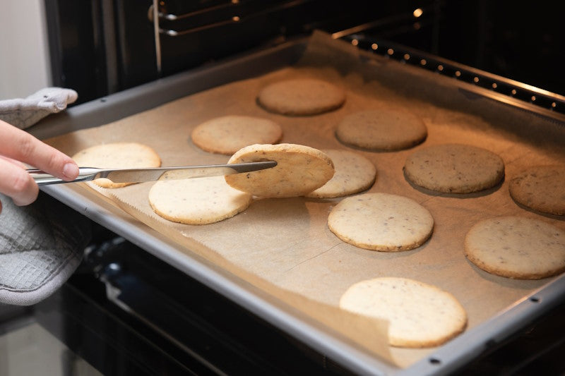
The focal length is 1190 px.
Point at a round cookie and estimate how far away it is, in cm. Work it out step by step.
Position in the image: (407, 310)
Endpoints: (345, 291), (464, 326)
Apparent size = √((464 − 345)² + (326 − 291)²) = 124 px
Physical size ≈ 7.2 cm
Distance from the camera = focal length × physical size ÷ apparent size = 1190 × 7.2 ÷ 124 = 69.1 cm
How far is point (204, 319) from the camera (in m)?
0.813
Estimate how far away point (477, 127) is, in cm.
90.7
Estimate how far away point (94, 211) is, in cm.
75.9
